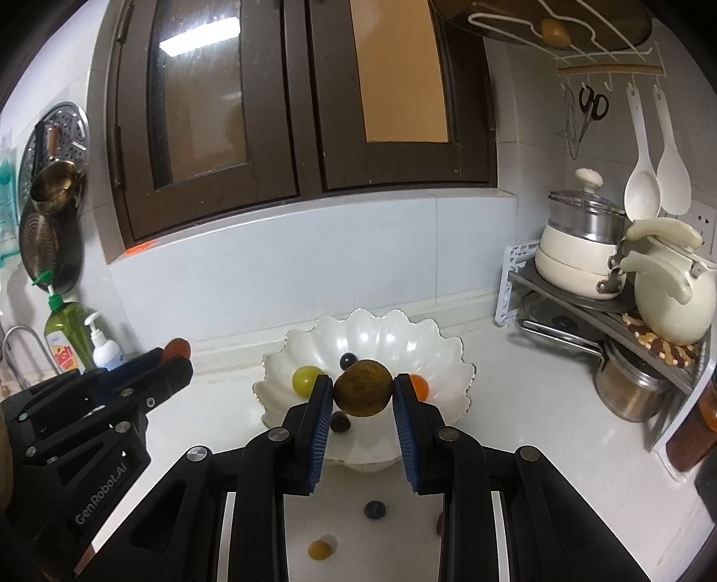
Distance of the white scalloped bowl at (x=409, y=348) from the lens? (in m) 0.428 m.
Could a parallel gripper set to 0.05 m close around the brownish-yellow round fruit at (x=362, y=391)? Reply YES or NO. YES.
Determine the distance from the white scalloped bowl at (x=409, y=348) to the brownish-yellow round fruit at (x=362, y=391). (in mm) 324 mm.
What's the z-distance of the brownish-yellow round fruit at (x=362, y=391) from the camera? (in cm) 11.4 cm.
